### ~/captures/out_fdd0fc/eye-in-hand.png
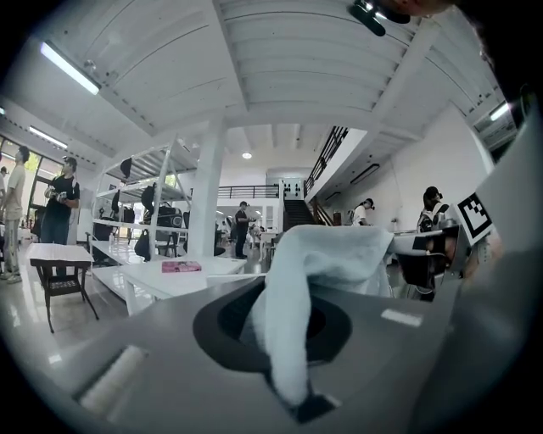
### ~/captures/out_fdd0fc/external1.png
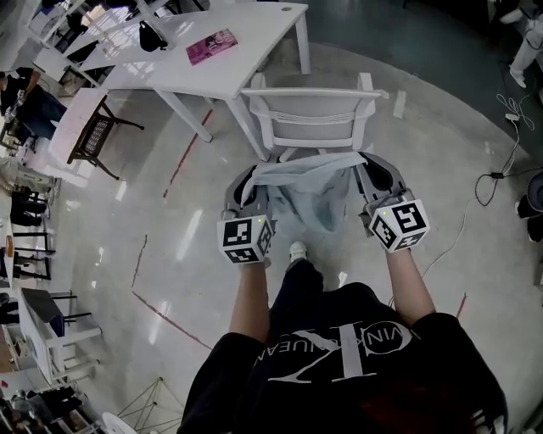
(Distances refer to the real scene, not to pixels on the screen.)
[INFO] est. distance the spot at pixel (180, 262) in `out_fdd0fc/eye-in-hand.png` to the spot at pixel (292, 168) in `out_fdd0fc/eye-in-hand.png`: 749 centimeters.
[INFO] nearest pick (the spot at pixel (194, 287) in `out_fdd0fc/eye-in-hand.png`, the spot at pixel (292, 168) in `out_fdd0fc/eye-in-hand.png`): The spot at pixel (194, 287) in `out_fdd0fc/eye-in-hand.png`.
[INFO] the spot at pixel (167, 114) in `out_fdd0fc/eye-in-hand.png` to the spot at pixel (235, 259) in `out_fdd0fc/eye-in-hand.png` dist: 258 centimeters.
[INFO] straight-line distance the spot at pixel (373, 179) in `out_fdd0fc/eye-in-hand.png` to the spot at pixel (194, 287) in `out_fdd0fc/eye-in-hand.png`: 457 centimeters.
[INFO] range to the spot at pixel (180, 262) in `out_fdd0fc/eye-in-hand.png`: 75 centimeters.
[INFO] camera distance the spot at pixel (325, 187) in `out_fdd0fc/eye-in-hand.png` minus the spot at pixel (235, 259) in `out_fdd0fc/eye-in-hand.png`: 310 centimeters.
